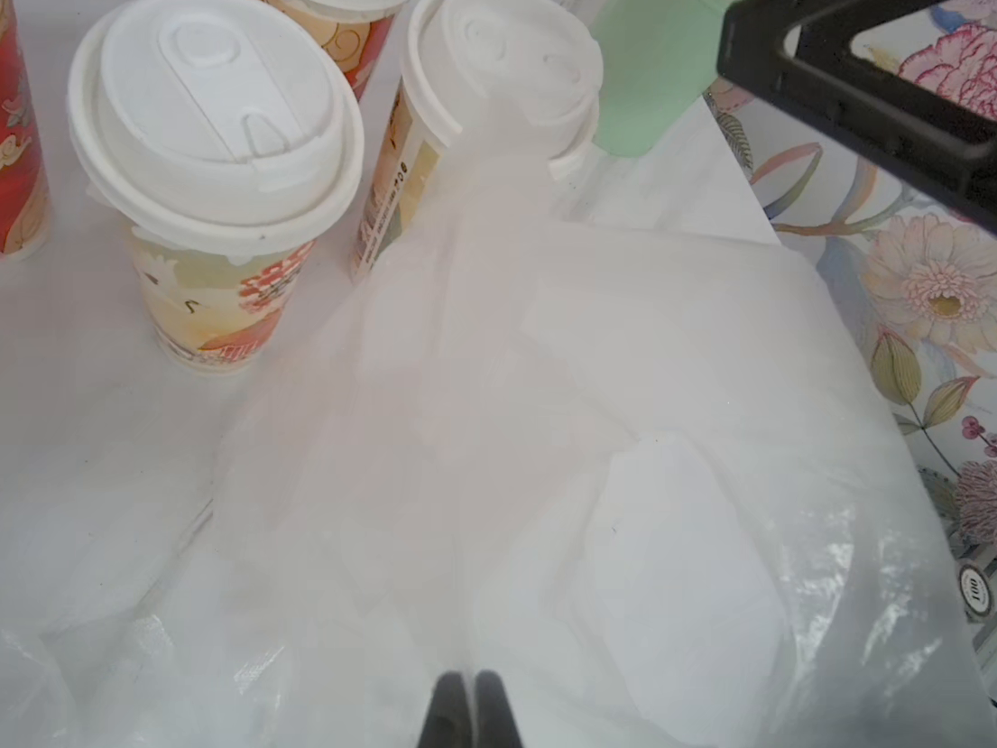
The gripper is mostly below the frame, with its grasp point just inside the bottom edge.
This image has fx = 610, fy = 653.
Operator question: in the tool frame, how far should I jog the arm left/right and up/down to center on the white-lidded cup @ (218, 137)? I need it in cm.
Move the gripper 7.5 centimetres to the left and 6.3 centimetres up.
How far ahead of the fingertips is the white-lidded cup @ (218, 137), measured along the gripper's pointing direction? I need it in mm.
About 129 millimetres.
